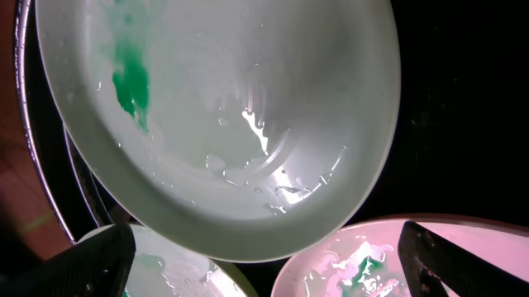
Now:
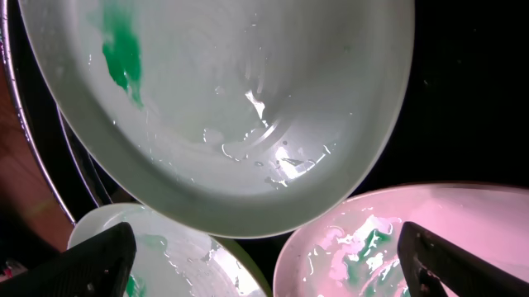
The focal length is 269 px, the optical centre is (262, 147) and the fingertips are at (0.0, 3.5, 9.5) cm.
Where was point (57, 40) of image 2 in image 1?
[70, 68]
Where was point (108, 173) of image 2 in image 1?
[110, 193]
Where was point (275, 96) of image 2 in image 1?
[276, 128]
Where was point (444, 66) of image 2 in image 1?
[430, 109]
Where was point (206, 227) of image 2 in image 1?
[204, 249]
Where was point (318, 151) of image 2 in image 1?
[314, 180]
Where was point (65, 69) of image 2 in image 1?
[75, 94]
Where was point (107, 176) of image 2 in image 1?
[108, 196]
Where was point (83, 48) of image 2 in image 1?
[93, 76]
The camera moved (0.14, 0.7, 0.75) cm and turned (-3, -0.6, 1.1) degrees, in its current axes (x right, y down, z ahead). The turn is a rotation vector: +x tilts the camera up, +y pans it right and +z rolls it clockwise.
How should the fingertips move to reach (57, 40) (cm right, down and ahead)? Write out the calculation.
In image 1: (70, 68)
Lens distortion: small
Without the rotation = (70, 68) rotated by (3, 0.6, -1.1) degrees = (69, 57)
Disparity in y = 57 - 40 = 17 px
Pixels from centre = 57 - 147 = -90 px
Depth = (focal length * move down - pixels from centre * move ahead) / disparity = (269 * 0.7 - (-90) * 0.75) / 17 = (188.3 - (-67.5)) / 17 = 255.8 / 17 = 15.0 cm
Right of the camera = (x - centre x) * depth / focal length = (57 - 262) * 15.0 / 269 = -11.4 cm
Down from the camera = (y - centre y) * depth / focal length = (40 - 147) * 15.0 / 269 = -6.0 cm
Offset = (right, down, depth) - fingertips = (-11.4, -6.0, 15.0) - (0.0, 3.5, 9.5) = (-11.4, -9.5, 5.5) cm
Is that point where the fingertips would close? no
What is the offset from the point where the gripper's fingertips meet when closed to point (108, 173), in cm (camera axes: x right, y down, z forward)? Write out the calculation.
In image 1: (110, 193)
Lens distortion: small
Without the rotation = (110, 193) rotated by (3, 0.6, -1.1) degrees = (116, 181)
Disparity in x = 116 - 108 = 8 px, too small to triangulate
Depth by eye: about 16.6 cm
Right of the camera = (x - centre x) * depth / focal length = (108 - 262) * 16.6 / 269 = -9.5 cm
Down from the camera = (y - centre y) * depth / focal length = (173 - 147) * 16.6 / 269 = 1.6 cm
Offset = (right, down, depth) - fingertips = (-9.5, 1.6, 16.6) - (0.0, 3.5, 9.5) = (-9.5, -1.9, 7.1) cm
Is that point where the fingertips would close? no
